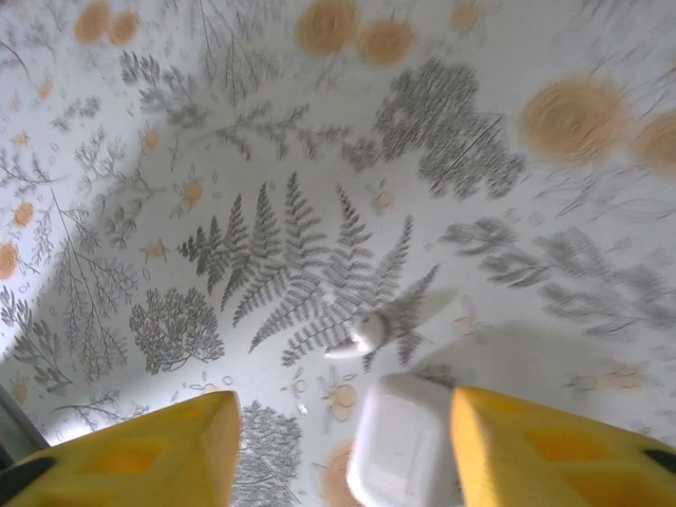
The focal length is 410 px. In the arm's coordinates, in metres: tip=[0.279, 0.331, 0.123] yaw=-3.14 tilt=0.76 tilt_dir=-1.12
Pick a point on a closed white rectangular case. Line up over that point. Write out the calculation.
Closed white rectangular case: at (407, 445)
Spot straight below the gripper: (426, 380)
Gap right in the picture ≈ -0.007 m
Gap up in the picture ≈ -0.025 m
Picture right, in the arm's axes = (cos(yaw), sin(yaw)) = (cos(-3.14), sin(-3.14)) = (-1.000, -0.002)
Picture up, in the arm's axes = (-sin(yaw), cos(yaw)) = (0.002, -1.000)
Move = gap right × picture right + gap up × picture up = -0.007 × (-1.000, -0.002) + (-0.025) × (0.002, -1.000) = (0.007, 0.025) m
New position = tip + move = (0.279, 0.331) + (0.007, 0.025) = (0.286, 0.356) m
Length of the move = √(0.007² + 0.025²) = 0.026 m
Lined up before moving (within 0.02 m)? 0.026 ≥ 0.02, so no
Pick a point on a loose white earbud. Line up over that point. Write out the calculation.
Loose white earbud: at (370, 333)
Spot straight below the gripper: (426, 380)
Gap right in the picture ≈ -0.026 m
Gap up in the picture ≈ 0.021 m
Picture right, in the arm's axes = (cos(yaw), sin(yaw)) = (cos(-3.14), sin(-3.14)) = (-1.000, -0.002)
Picture up, in the arm's axes = (-sin(yaw), cos(yaw)) = (0.002, -1.000)
Move = gap right × picture right + gap up × picture up = -0.026 × (-1.000, -0.002) + 0.021 × (0.002, -1.000) = (0.026, -0.021) m
New position = tip + move = (0.279, 0.331) + (0.026, -0.021) = (0.305, 0.310) m
Length of the move = √(0.026² + (-0.021)²) = 0.033 m
Lined up before moving (within 0.02 m)? 0.033 ≥ 0.02, so no
